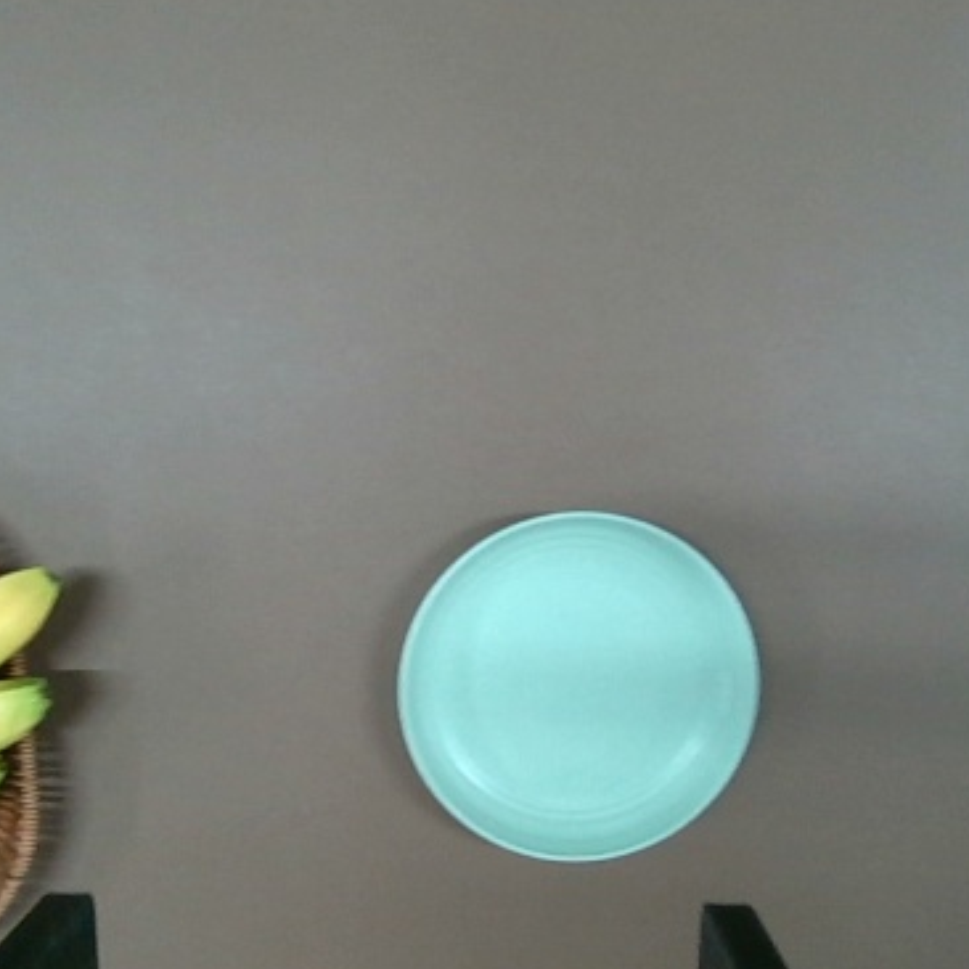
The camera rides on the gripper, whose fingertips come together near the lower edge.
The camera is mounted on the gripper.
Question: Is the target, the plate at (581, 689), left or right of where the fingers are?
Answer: right

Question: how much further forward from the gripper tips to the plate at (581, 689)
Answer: 42.1 centimetres

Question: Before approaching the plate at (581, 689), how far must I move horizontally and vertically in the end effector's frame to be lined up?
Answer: right by 7.7 centimetres, down by 4.0 centimetres

